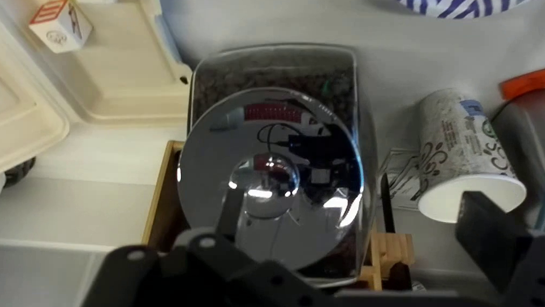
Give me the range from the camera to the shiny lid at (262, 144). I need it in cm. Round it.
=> 27
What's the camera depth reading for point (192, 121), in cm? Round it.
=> 31
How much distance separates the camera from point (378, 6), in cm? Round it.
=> 33
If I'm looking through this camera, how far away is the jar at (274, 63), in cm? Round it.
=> 31
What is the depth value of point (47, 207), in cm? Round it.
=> 58
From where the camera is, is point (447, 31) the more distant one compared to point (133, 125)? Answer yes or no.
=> No
